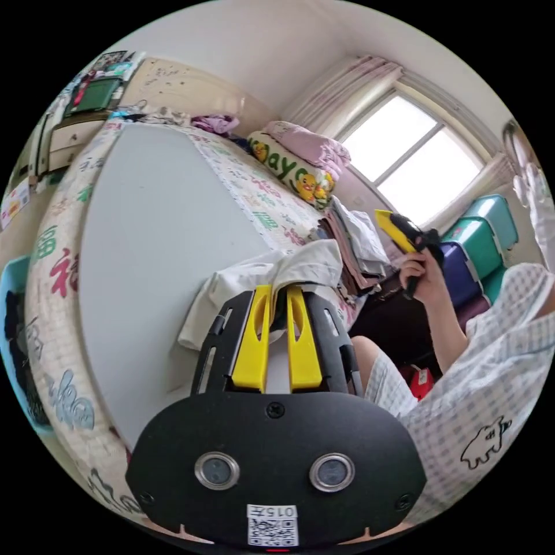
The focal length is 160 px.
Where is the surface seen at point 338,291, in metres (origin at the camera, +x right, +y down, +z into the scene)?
(0.257, 0.038, 0.685)

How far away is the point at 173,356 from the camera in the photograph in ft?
0.60

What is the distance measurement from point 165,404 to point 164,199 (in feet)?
1.50

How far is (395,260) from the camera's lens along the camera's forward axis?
1.34 metres

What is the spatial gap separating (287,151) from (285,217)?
0.97 meters

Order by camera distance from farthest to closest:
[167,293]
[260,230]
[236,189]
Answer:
[236,189], [260,230], [167,293]

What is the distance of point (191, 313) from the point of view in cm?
22.9

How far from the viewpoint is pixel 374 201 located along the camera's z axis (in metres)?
1.48

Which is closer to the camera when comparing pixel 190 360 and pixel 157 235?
pixel 190 360

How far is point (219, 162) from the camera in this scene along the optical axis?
768mm

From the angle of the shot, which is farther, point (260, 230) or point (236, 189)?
point (236, 189)

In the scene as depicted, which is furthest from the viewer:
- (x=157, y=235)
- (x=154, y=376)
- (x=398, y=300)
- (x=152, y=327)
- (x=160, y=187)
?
(x=398, y=300)

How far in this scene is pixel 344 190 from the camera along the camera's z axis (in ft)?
5.26

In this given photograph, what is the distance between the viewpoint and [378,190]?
1.52 metres

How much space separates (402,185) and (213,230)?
2.17m

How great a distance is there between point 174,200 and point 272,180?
1.04 metres

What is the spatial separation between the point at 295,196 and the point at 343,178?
32.32 inches

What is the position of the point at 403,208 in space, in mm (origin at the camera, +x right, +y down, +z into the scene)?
(1455, -866, 1466)

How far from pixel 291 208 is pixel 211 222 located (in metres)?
0.68

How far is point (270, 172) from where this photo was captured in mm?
1311

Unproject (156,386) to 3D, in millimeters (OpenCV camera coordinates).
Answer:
(-159, 134, 146)

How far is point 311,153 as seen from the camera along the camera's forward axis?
1.08 meters

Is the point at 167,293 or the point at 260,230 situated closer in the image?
the point at 167,293
